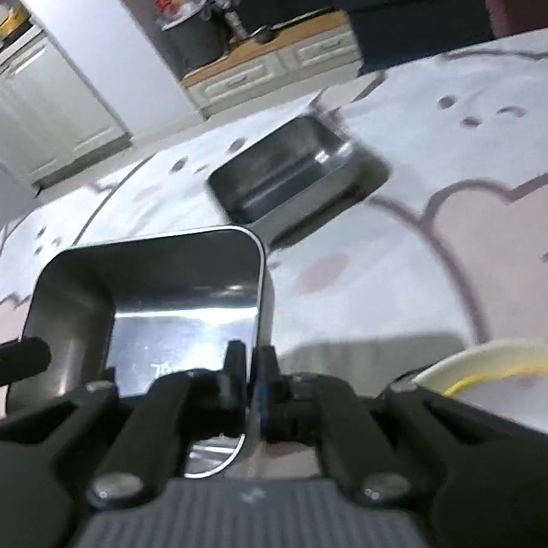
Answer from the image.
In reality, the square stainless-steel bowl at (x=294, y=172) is 5.5 inches wide.
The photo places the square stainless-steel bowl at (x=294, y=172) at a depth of 18.7 inches.
